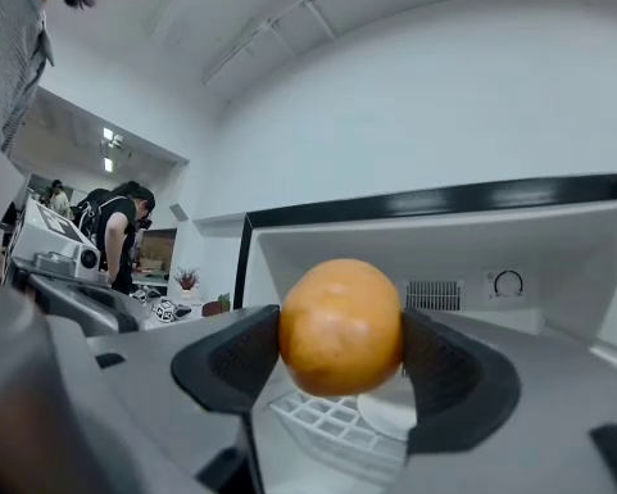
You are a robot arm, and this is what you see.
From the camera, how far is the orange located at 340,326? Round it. 0.08 meters.
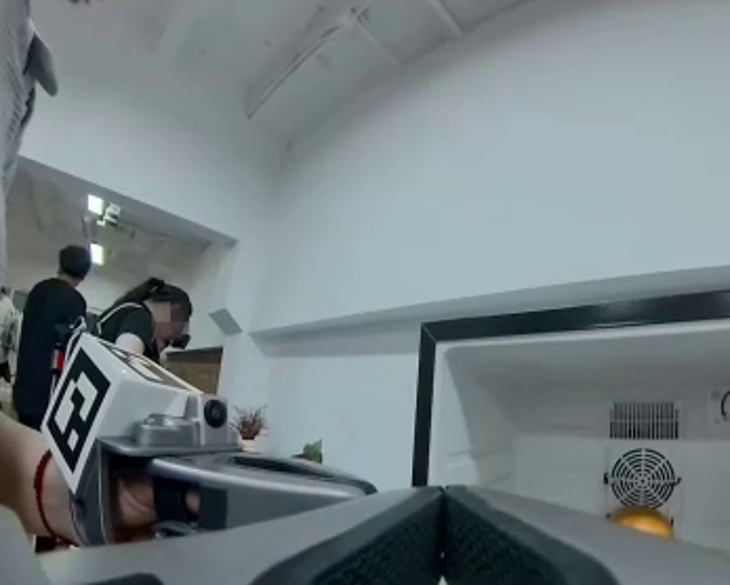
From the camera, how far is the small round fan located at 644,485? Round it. 0.24 meters.
